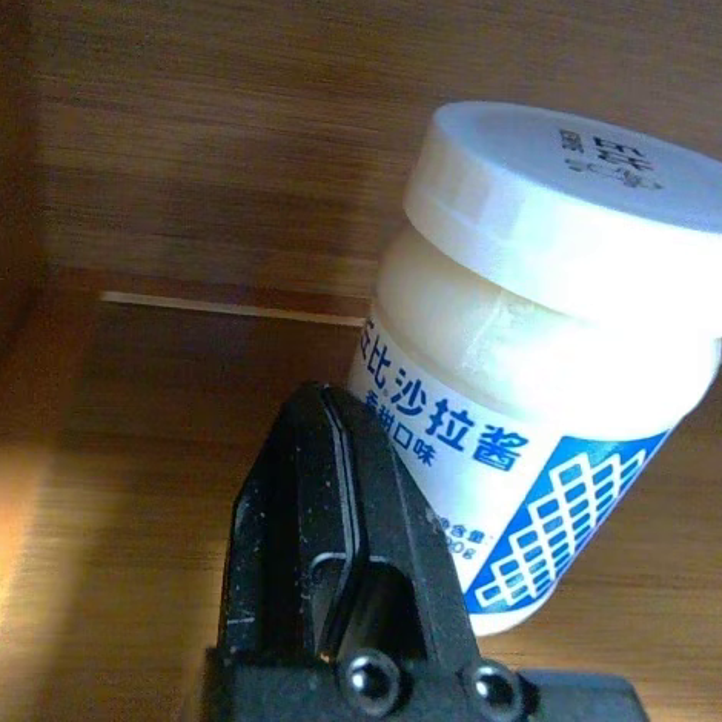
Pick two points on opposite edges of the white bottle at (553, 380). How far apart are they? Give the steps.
True size ≈ 4.9 cm
Edges: (373, 315), (674, 425)
Size in pixels = √((674 - 373)² + (425 - 315)²) = 320 px
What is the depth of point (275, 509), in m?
0.079
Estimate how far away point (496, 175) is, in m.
0.079
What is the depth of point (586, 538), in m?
0.112
